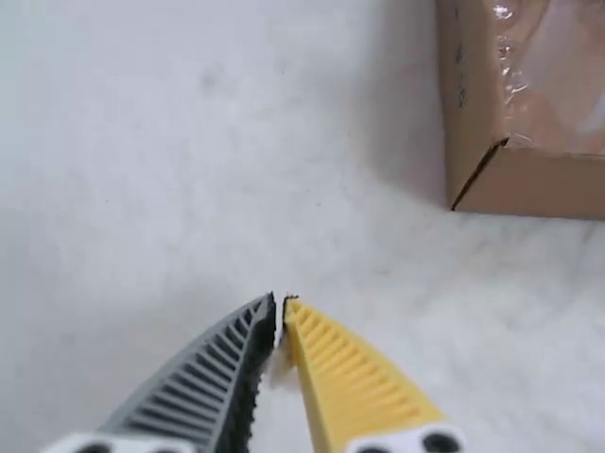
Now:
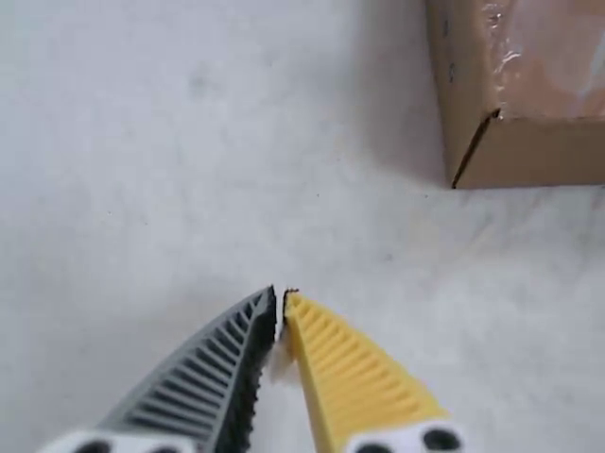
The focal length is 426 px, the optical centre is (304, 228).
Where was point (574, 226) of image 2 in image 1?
[566, 255]
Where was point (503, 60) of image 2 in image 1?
[512, 92]
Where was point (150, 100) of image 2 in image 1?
[156, 94]
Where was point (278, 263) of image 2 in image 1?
[275, 270]
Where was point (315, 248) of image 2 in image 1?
[313, 257]
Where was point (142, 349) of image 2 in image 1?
[132, 347]
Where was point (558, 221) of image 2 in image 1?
[551, 249]
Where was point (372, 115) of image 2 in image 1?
[378, 130]
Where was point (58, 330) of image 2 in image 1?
[46, 321]
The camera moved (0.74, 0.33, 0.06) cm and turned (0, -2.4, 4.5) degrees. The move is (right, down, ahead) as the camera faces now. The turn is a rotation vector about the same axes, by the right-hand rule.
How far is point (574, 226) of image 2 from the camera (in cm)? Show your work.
Match in image 1: (566, 255)
Lens distortion: small
With the camera's turn undone = (566, 255) rotated by (0, 2.4, -4.5) degrees = (593, 234)
Disparity in x = 593 - 574 = 19 px
Pixels from centre = 593 - 304 = 289 px
Depth = (focal length * move right - pixels from centre * move ahead) / disparity = (426 * 0.74 - 289 * 0.06) / 19 = (315.24 - 17.34) / 19 = 297.9 / 19 = 15.7 cm
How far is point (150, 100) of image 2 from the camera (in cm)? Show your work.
Match in image 1: (156, 94)
Lens distortion: small
With the camera's turn undone = (156, 94) rotated by (0, 2.4, -4.5) degrees = (166, 107)
Disparity in x = 166 - 150 = 16 px
Pixels from centre = 166 - 304 = -138 px
Depth = (focal length * move right - pixels from centre * move ahead) / disparity = (426 * 0.74 - (-138) * 0.06) / 16 = (315.24 - (-8.28)) / 16 = 323.52 / 16 = 20.2 cm
